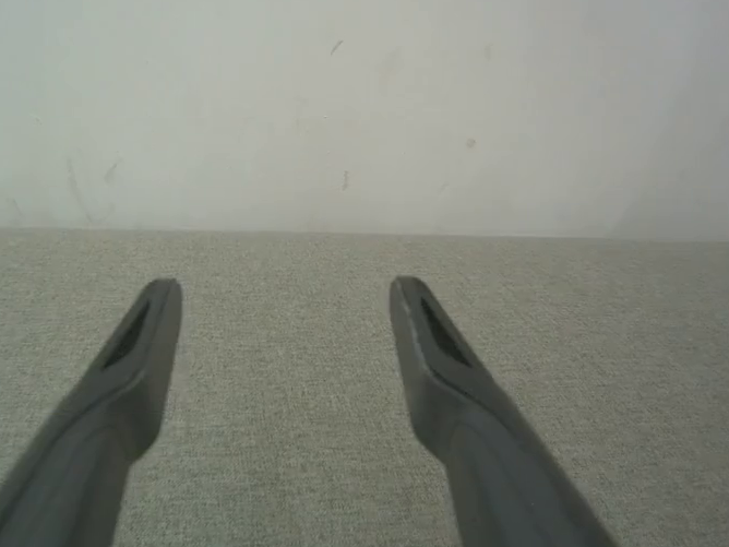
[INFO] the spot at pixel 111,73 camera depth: 16 inches
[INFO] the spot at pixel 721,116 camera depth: 23 inches
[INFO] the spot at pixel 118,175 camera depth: 18 inches
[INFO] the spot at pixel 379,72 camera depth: 19 inches
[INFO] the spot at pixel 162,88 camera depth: 17 inches
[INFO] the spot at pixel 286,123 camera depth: 19 inches
